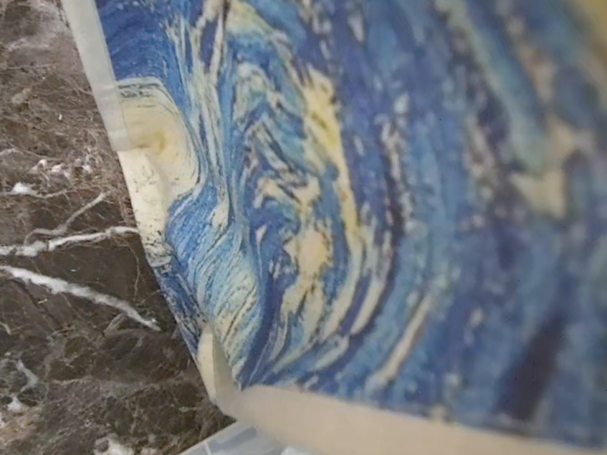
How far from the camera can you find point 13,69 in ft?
0.911

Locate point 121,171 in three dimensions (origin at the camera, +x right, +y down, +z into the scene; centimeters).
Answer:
(-10.0, -2.9, 26.6)

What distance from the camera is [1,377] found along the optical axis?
21.8cm

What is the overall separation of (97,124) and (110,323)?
109 mm

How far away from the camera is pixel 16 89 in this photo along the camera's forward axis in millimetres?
273

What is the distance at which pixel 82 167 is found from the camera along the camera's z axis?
0.263m

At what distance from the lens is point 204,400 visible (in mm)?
231

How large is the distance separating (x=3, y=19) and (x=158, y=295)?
18.6 cm

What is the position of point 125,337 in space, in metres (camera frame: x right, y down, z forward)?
(-0.087, 0.050, 0.235)

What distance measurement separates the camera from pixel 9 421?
21.2 cm

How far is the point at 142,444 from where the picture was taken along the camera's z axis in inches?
8.63

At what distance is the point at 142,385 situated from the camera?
0.228 metres

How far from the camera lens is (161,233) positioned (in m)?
0.249

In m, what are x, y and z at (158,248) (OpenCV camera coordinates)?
(-0.074, 0.011, 0.247)
